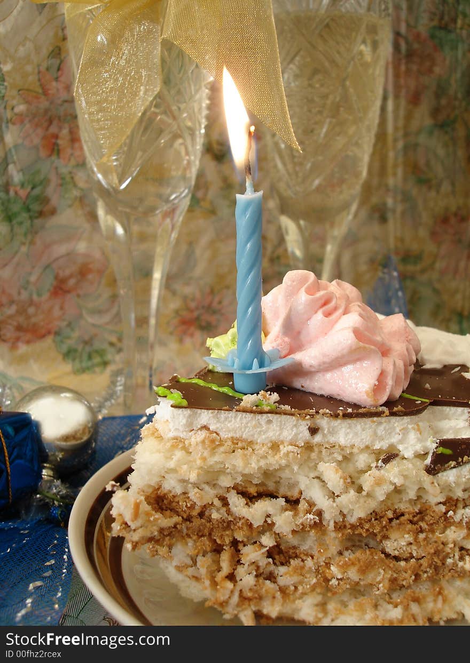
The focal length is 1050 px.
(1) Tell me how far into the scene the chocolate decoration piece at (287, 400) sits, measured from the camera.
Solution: The chocolate decoration piece at (287, 400) sits about 26.4cm away.
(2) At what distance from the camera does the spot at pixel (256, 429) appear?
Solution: Approximately 26.0cm.
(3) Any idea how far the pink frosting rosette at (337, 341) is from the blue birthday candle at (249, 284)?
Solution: That's roughly 2.6cm.
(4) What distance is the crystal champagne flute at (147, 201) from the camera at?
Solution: Estimated at 40.1cm.
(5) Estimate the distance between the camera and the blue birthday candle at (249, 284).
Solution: Around 25.8cm.
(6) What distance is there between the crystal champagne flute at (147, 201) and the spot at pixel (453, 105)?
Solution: approx 20.0cm
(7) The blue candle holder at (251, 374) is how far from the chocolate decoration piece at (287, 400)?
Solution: I'd say 1.1cm.
